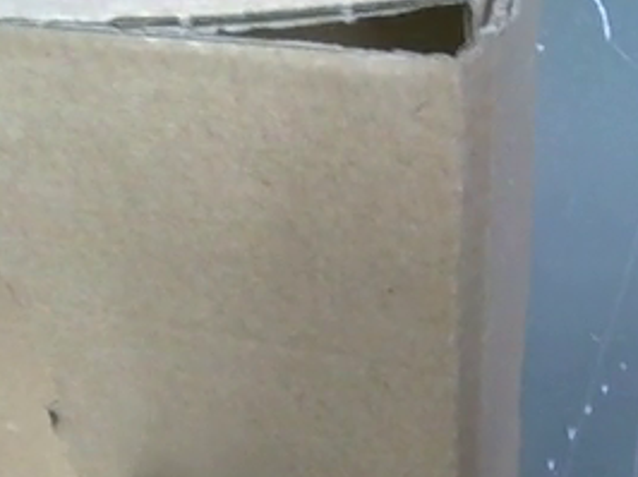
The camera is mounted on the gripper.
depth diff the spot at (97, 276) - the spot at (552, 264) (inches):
-6.6
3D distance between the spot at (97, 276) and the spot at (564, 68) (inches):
9.6
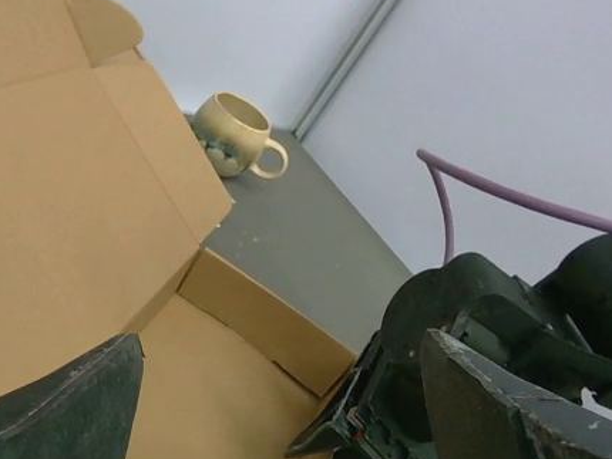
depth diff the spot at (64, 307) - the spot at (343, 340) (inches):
-11.7
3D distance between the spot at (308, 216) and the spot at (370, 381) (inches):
18.1
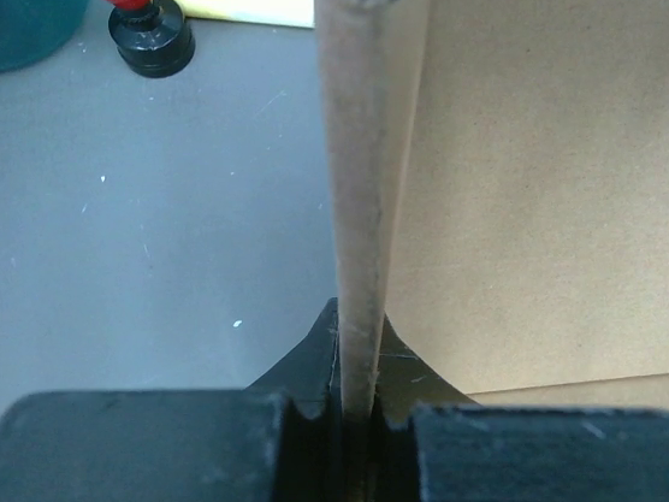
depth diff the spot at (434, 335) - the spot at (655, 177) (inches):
1.6
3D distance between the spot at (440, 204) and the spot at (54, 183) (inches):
8.0
